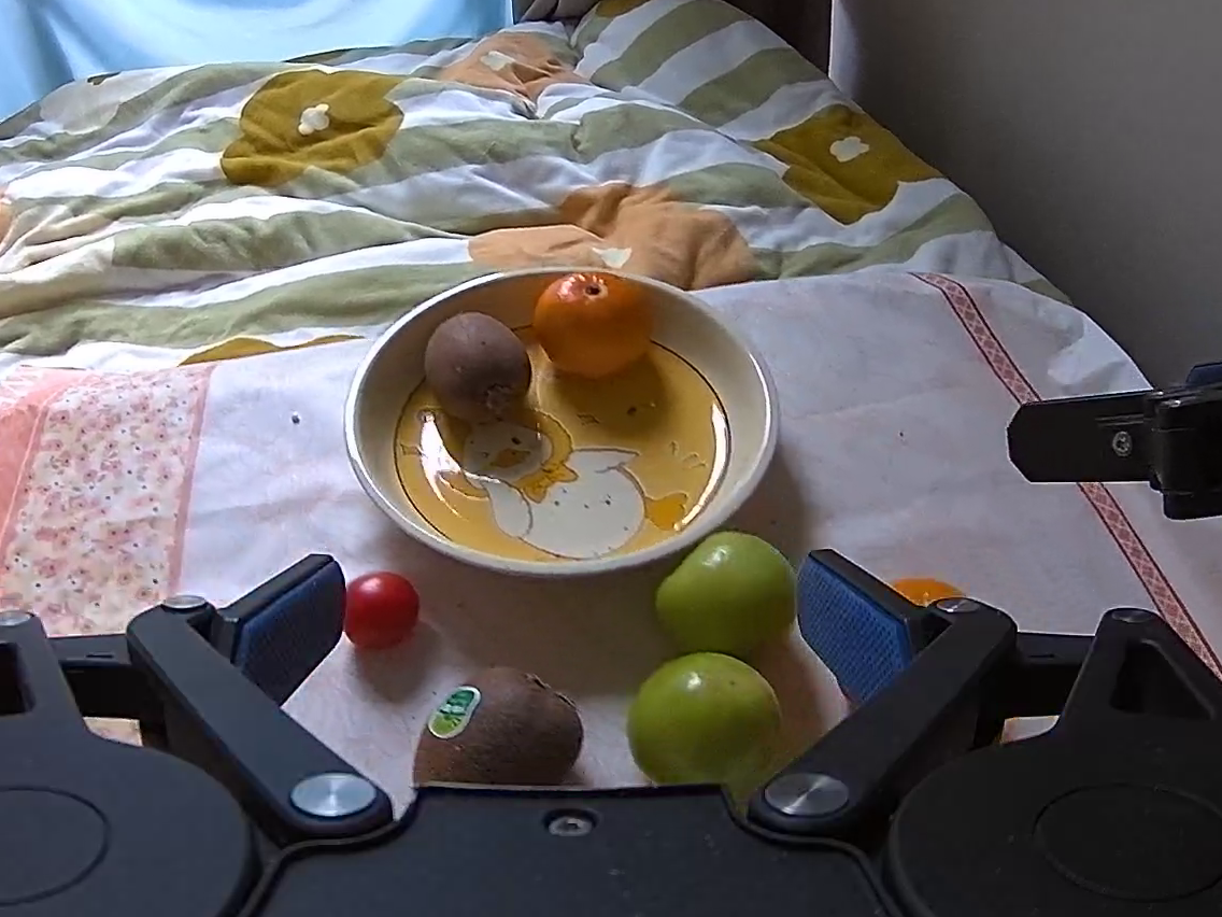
What gripper opening do I need for the orange near (595,325) (cm)?
=> 6.2
Distance between the yellow duck plate near (724,497) and the striped flowered quilt near (261,196) please
Answer in cm.
=> 78.3
Now determine: the stickered kiwi near (500,729) or the cherry tomato near (382,610), which is farther from the camera?
=> cherry tomato
